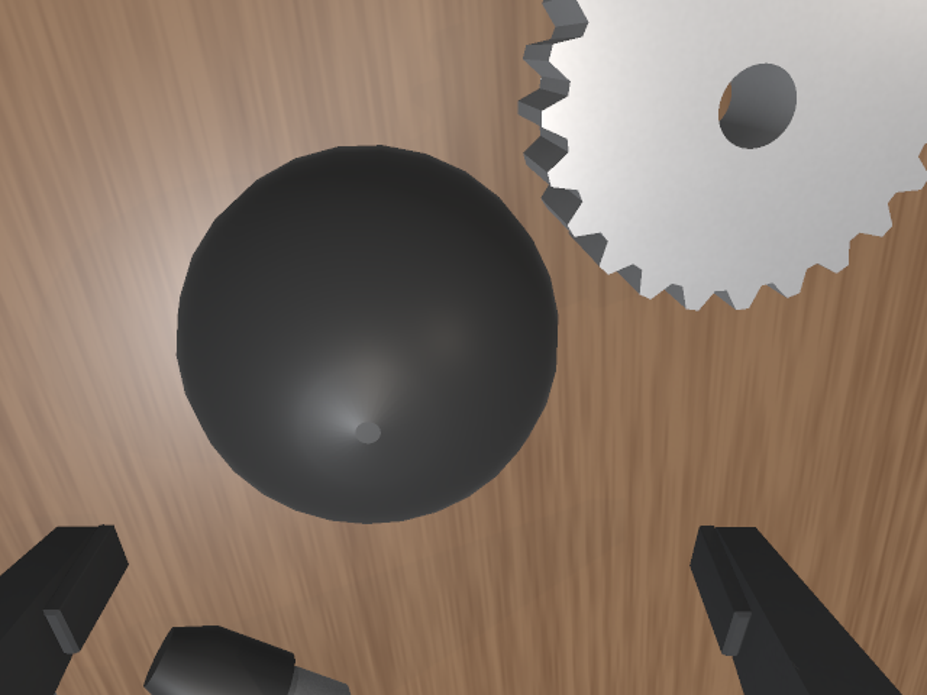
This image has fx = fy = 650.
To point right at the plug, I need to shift 30 millimeters left and 23 millimeters down.
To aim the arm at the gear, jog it 34 millimeters right and 60 millimeters up.
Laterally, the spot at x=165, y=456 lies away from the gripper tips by 39 millimeters left.
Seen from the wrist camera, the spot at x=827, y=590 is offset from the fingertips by 83 millimeters right.
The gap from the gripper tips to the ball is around 59 millimeters.
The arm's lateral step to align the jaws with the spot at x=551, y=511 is 25 millimeters right.
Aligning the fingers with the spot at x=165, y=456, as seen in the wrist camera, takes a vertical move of 12 millimeters up.
